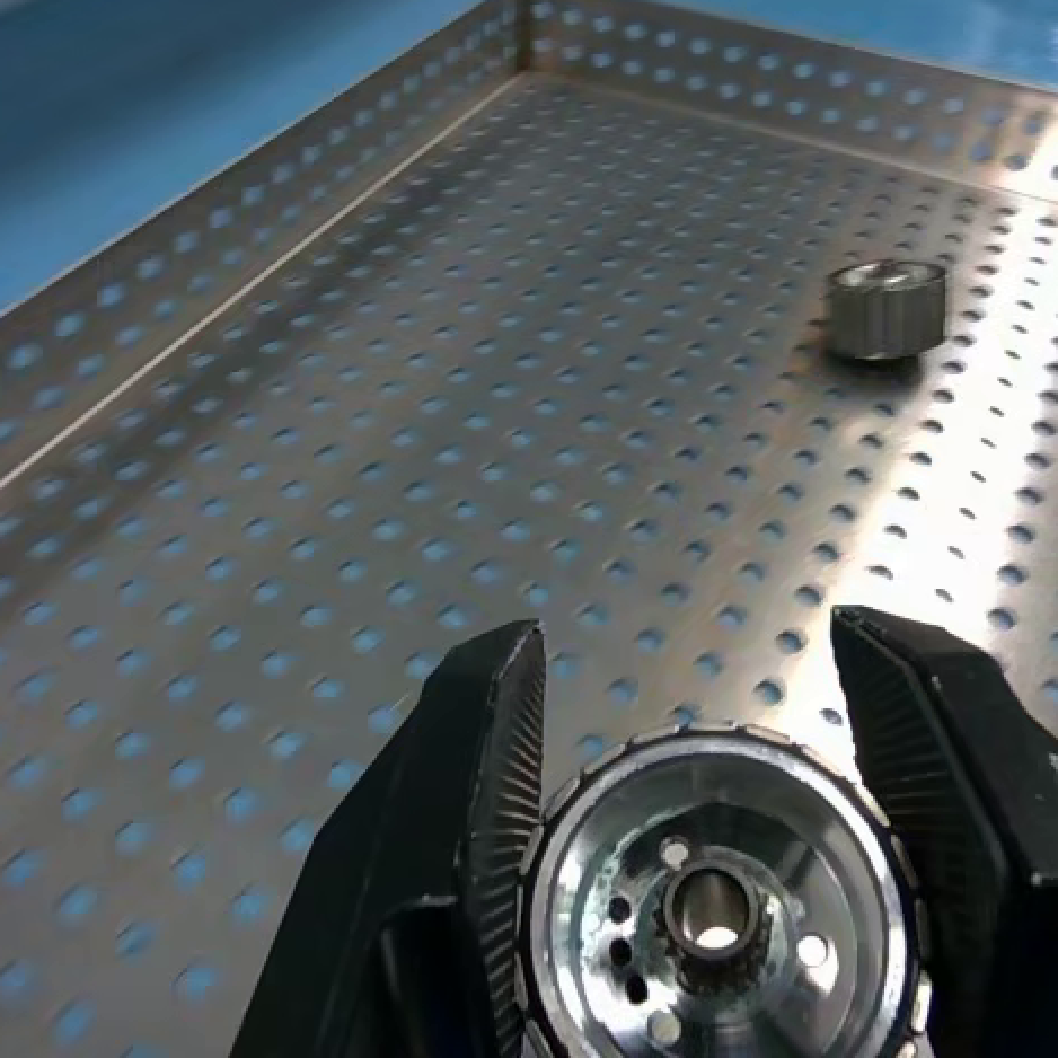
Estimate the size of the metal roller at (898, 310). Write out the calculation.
True size ≈ 3.6 cm
Edges: (826, 310), (946, 310)
Size in pixels = 946 - 826 = 120 px
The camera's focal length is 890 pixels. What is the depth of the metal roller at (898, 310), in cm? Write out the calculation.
Distance = focal length * true size / size in pixels = 890 * 3.6 / 120 = 26.7 cm
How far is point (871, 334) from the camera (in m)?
0.27
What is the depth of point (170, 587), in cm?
22.4
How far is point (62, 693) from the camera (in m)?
0.20
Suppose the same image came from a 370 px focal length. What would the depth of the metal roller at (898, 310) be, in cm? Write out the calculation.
Distance = focal length * true size / size in pixels = 370 * 3.6 / 120 = 11.1 cm
